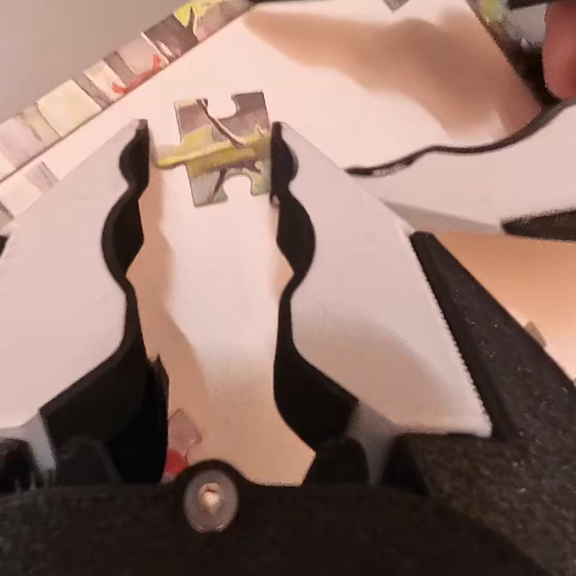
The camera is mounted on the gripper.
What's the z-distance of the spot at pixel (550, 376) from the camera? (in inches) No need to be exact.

approx. 3 in

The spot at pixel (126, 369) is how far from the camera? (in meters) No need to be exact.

approx. 0.07 m

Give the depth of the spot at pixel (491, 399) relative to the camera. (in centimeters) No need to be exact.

approx. 7 cm

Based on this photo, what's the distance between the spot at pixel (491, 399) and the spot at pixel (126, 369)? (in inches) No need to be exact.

approx. 2 in

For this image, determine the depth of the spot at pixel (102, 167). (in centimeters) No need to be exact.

approx. 10 cm

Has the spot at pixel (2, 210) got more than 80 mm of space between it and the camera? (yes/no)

yes

